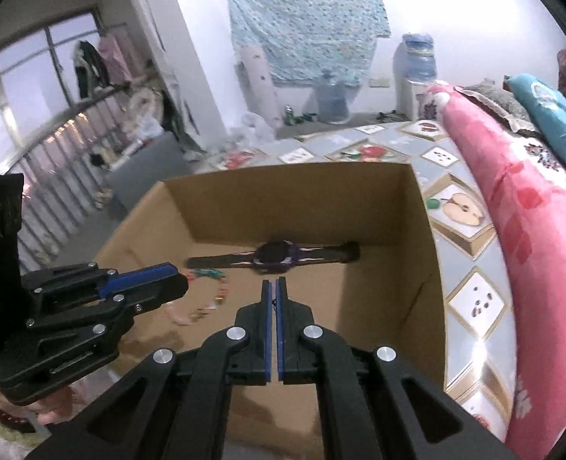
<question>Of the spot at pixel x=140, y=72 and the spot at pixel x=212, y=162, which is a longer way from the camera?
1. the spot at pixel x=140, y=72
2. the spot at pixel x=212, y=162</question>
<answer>1. the spot at pixel x=140, y=72</answer>
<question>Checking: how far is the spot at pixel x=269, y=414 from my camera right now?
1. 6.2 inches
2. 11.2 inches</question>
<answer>1. 6.2 inches</answer>
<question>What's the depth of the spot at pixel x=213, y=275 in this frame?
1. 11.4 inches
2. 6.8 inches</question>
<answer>1. 11.4 inches</answer>
